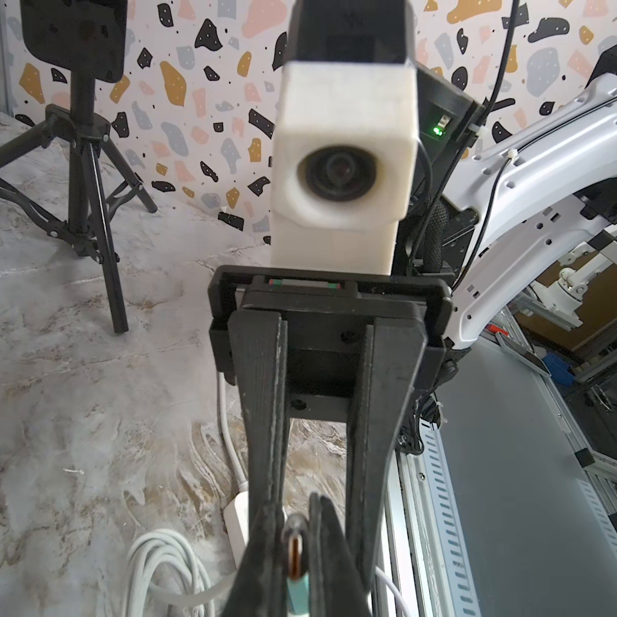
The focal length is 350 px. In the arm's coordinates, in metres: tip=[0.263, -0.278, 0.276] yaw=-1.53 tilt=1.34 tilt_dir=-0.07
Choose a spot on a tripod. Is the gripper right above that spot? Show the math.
Tripod: at (75, 125)
Spot straight below the gripper: below the picture
Error right in the picture ≈ -0.213 m
Error up in the picture ≈ 0.365 m
Picture right, in the arm's axes = (cos(yaw), sin(yaw)) = (cos(-1.53), sin(-1.53)) = (0.041, -0.999)
Picture up, in the arm's axes = (-sin(yaw), cos(yaw)) = (0.999, 0.041)
Move = error right · picture right + error up · picture up = -0.213 · (0.041, -0.999) + 0.365 · (0.999, 0.041) = (0.356, 0.228) m
New position = tip + move = (0.263, -0.278) + (0.356, 0.228) = (0.619, -0.050) m
Distance to move = √(0.356² + 0.228²) = 0.423 m
Lined up (within 0.02 m)? 0.423 ≥ 0.02, so no
